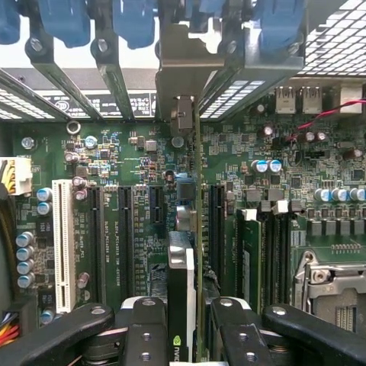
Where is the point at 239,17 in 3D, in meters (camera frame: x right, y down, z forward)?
(0.018, -0.052, 0.096)

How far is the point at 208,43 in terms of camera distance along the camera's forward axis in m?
0.096

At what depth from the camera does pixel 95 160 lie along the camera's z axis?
0.657ft

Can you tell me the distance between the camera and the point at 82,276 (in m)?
0.199

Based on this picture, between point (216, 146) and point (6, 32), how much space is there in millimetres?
146

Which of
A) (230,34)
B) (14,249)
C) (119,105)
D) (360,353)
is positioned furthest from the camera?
(14,249)

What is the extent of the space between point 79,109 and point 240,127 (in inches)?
4.24

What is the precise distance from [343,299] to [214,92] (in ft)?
0.599

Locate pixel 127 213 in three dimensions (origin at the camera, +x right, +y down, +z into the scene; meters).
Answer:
(-0.038, 0.021, 0.203)

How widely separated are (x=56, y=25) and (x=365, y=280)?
0.243 m

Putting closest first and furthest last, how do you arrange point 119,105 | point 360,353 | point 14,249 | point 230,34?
1. point 360,353
2. point 230,34
3. point 119,105
4. point 14,249

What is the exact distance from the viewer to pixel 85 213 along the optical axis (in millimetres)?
200

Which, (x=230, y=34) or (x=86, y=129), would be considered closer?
(x=230, y=34)

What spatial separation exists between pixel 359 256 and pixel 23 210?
0.239 meters

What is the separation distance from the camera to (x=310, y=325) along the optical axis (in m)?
0.090

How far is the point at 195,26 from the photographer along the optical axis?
95 millimetres

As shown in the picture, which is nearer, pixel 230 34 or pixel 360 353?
pixel 360 353

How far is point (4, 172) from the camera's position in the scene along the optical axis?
0.167 m

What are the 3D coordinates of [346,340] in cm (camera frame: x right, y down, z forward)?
(4.4, 4.3, 8.2)

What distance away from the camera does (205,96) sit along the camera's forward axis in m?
0.139

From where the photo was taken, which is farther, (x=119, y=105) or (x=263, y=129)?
(x=263, y=129)

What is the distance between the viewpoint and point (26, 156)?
195 mm

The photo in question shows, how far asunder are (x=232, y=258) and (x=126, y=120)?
0.119 metres
